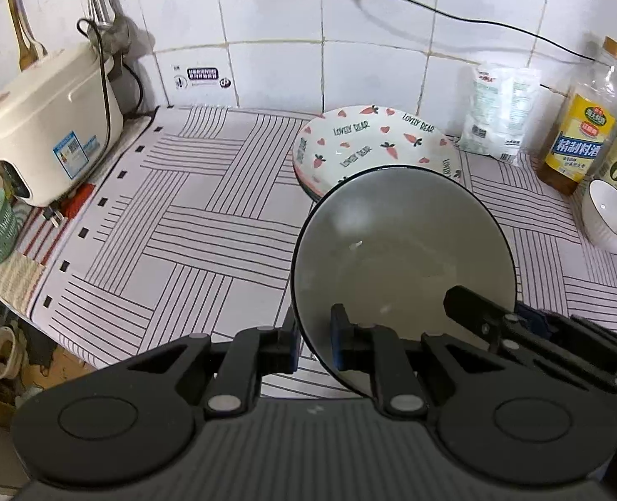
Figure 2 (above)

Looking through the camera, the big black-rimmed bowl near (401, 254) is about 17.9 cm away.
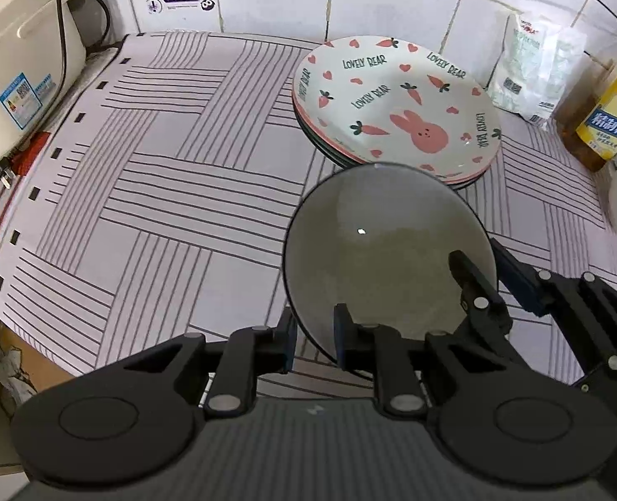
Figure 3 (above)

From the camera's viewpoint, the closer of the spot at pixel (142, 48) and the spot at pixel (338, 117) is the spot at pixel (338, 117).
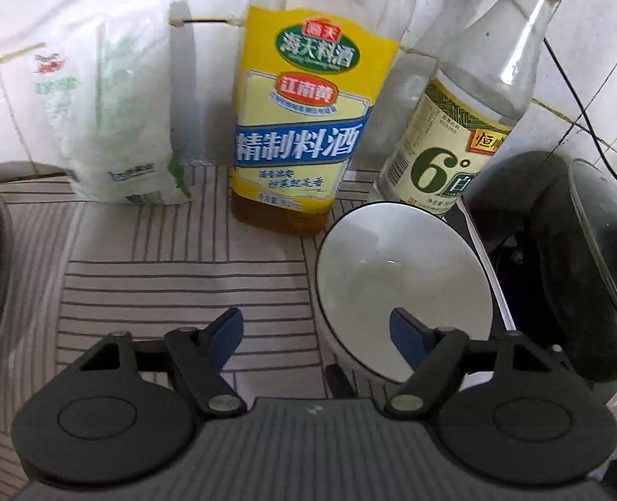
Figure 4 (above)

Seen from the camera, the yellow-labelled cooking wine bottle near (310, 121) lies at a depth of 16.3 cm.
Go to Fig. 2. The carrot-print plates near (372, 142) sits 39.3 cm from the camera.
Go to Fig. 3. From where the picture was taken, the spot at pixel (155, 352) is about 7.9 cm away.
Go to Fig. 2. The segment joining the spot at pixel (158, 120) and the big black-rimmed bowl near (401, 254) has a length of 51.7 cm.
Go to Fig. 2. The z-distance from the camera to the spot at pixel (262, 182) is 40.0 cm.
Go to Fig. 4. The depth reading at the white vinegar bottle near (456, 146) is 17.1 cm.
